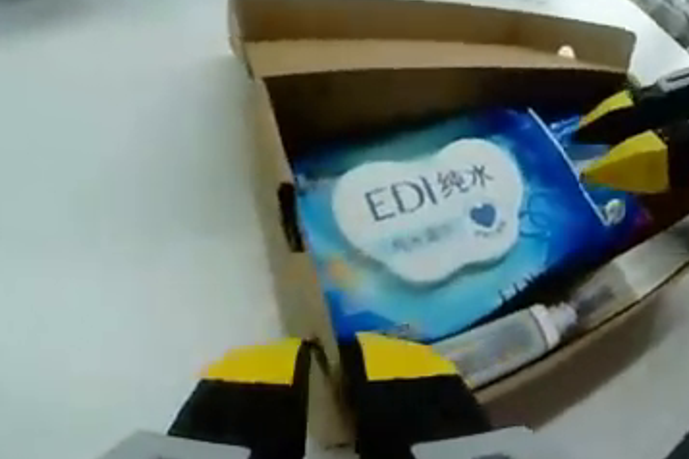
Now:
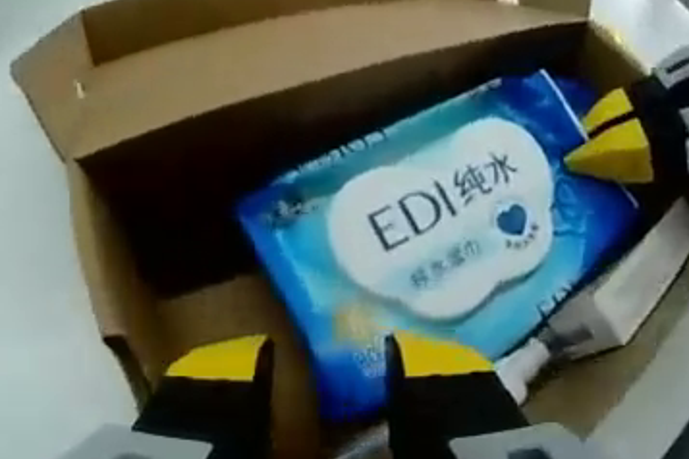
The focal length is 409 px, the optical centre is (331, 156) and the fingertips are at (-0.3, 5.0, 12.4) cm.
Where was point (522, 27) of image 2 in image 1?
[567, 67]
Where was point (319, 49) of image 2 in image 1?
[400, 56]
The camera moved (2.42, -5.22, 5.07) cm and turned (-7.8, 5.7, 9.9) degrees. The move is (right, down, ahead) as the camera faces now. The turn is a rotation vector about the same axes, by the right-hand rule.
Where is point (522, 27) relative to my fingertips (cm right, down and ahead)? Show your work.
Match in image 1: (567, 67)
Lens distortion: too large to triangulate
Depth ≈ 19.4 cm
Right of the camera ≈ 10.2 cm
Down from the camera ≈ -6.9 cm
From the fingertips = (right, down, depth) - fingertips = (10.2, -6.9, 19.4) - (-0.3, 5.0, 12.4) = (10.5, -11.9, 7.0) cm
Between the fingers? no
